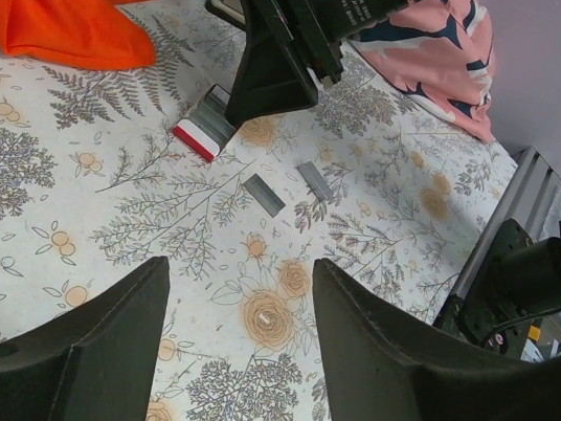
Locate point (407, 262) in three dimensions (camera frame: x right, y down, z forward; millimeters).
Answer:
(116, 48, 424)

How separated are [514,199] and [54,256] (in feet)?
1.809

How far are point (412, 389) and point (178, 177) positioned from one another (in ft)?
0.929

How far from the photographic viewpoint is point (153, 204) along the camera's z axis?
304 mm

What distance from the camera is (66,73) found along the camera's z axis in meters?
0.314

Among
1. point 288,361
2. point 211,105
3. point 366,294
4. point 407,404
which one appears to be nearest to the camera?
point 407,404

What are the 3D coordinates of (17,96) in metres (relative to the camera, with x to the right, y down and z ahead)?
(-0.175, -0.075, 0.285)

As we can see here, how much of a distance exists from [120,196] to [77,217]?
33mm

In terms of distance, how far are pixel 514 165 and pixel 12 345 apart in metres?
0.686

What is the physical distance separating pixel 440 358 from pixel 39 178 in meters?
0.267

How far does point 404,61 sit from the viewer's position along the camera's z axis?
0.548m

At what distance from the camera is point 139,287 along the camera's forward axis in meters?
0.110

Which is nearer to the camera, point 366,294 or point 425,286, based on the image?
point 366,294

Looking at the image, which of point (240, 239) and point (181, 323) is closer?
point (181, 323)

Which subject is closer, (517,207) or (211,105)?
(211,105)

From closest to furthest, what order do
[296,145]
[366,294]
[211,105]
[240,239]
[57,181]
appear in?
[366,294]
[57,181]
[240,239]
[211,105]
[296,145]

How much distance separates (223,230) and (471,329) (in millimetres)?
247

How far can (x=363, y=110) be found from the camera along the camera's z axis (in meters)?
0.504

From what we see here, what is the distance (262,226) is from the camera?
349mm

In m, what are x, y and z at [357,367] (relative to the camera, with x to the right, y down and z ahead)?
(0.016, 0.032, 0.094)

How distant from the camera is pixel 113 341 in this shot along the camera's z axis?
0.285ft

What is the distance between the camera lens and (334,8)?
0.967 feet

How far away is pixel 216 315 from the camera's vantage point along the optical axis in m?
0.293
